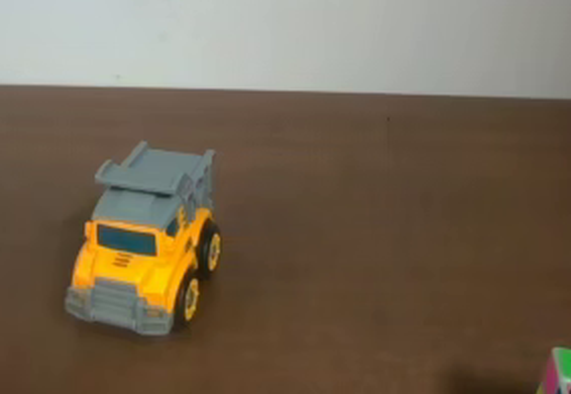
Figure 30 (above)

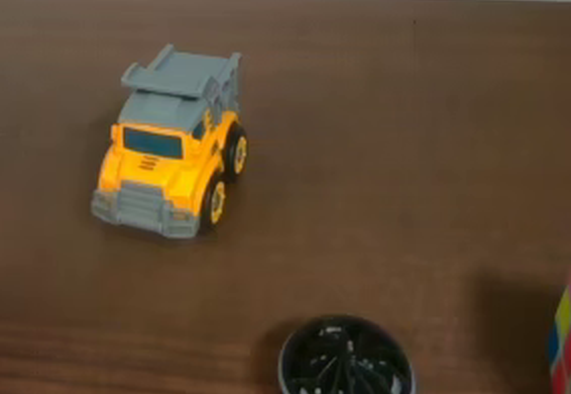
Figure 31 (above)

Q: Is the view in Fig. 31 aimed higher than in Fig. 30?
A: No
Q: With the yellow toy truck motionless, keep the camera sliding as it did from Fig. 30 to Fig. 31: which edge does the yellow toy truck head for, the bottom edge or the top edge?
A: The top edge
